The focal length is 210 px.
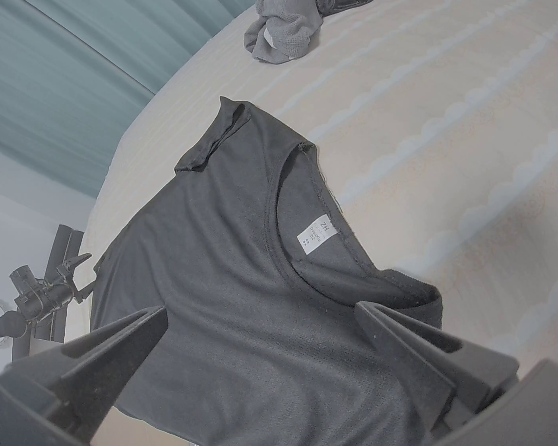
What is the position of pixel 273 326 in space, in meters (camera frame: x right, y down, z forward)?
(-0.003, 0.084, 0.161)

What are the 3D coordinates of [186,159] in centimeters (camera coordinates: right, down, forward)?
(-15.6, -10.7, 32.1)

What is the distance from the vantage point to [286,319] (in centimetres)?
15.7

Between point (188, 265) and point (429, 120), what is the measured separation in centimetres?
29.4

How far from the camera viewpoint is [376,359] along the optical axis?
11.6cm

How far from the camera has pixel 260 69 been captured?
1.095 feet

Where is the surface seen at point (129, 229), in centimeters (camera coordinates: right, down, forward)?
(-32.5, 1.9, 38.4)

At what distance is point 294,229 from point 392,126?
0.427 feet

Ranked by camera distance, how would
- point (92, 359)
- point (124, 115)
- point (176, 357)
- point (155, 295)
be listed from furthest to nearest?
point (124, 115)
point (155, 295)
point (176, 357)
point (92, 359)

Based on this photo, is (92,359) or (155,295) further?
(155,295)

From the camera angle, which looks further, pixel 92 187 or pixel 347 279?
pixel 92 187

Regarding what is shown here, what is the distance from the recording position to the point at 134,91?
1.125 metres

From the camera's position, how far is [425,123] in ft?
0.485

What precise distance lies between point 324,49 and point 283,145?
0.201 metres

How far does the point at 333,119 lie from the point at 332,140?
3.0 cm

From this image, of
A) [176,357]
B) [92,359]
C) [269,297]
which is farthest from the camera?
[176,357]

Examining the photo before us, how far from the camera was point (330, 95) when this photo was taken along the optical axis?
0.709 ft

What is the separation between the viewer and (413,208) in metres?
0.138

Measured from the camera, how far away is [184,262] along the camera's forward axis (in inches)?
9.57

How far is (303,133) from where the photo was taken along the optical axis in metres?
0.219

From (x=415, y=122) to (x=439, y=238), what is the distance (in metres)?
0.103

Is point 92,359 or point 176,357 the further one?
point 176,357

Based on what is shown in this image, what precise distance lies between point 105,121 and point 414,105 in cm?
205.1
